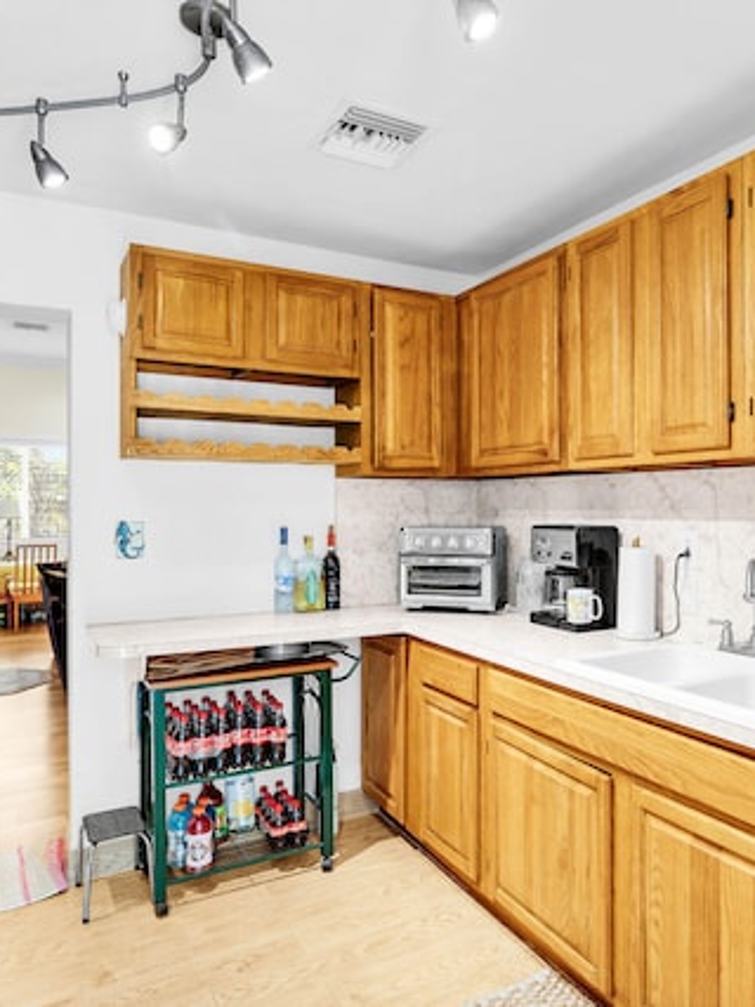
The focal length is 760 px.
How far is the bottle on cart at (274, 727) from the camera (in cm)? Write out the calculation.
Edges: (269, 690), (271, 765)
True span ≈ 28.9 cm
Span in pixels = sqrt((271 - 269)^2 + (765 - 690)^2) = 75 px
Distance = focal length * true span / span in pixels = 760 * 28.9 / 75 = 292.9 cm
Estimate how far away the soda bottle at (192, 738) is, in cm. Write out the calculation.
Edges: (192, 701), (193, 778)
True span ≈ 28.1 cm
Span in pixels = sqrt((193 - 192)^2 + (778 - 701)^2) = 77 px
Distance = focal length * true span / span in pixels = 760 * 28.1 / 77 = 277.4 cm
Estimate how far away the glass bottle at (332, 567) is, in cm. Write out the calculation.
Edges: (331, 525), (331, 610)
True span ≈ 36.1 cm
Span in pixels = 610 - 525 = 85 px
Distance = focal length * true span / span in pixels = 760 * 36.1 / 85 = 322.8 cm
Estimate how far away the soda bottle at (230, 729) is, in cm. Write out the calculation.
Edges: (231, 689), (231, 769)
True span ≈ 29.9 cm
Span in pixels = 769 - 689 = 80 px
Distance = focal length * true span / span in pixels = 760 * 29.9 / 80 = 284.1 cm
